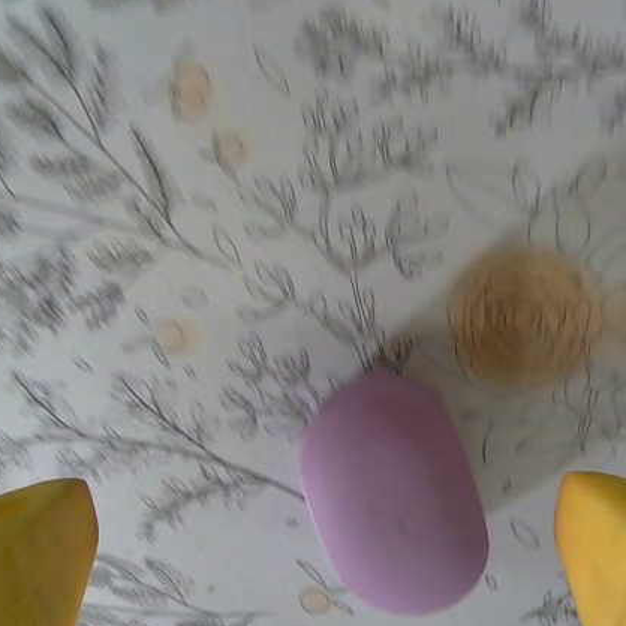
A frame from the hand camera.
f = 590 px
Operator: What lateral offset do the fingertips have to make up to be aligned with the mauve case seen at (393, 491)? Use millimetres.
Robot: Right by 17 mm.
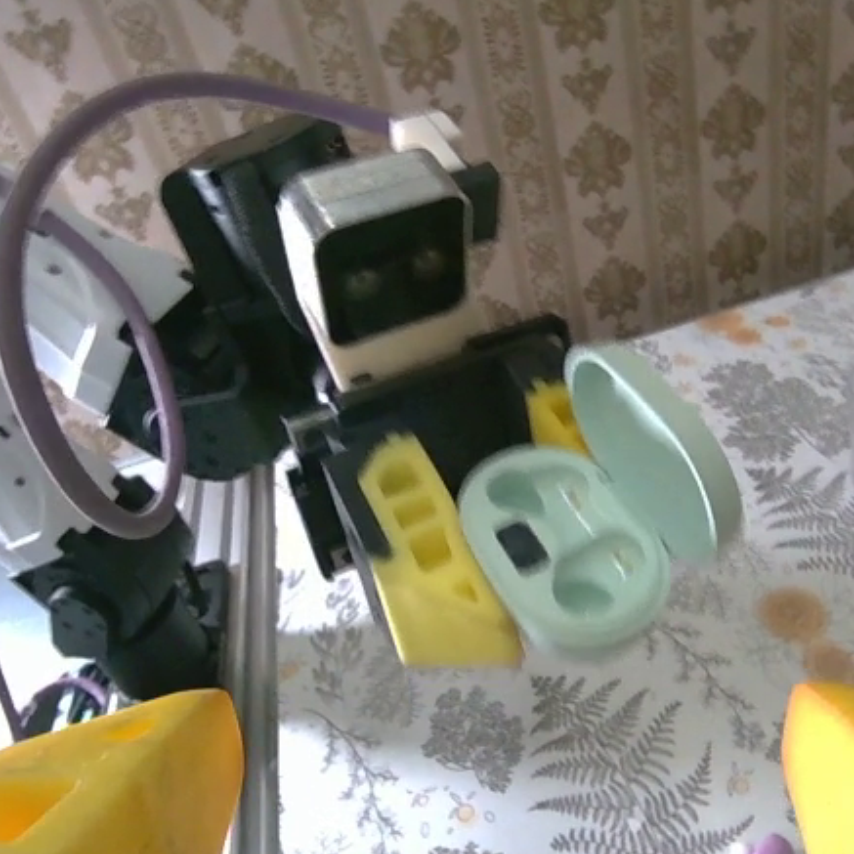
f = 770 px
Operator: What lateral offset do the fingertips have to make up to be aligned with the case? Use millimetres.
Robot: Right by 14 mm.
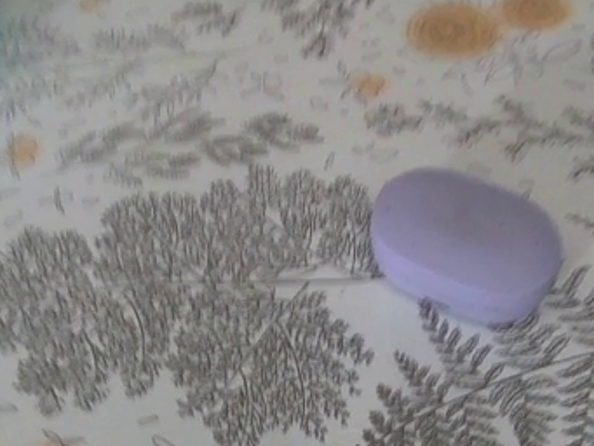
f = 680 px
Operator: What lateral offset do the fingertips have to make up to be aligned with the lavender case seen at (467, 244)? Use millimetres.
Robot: Right by 52 mm.
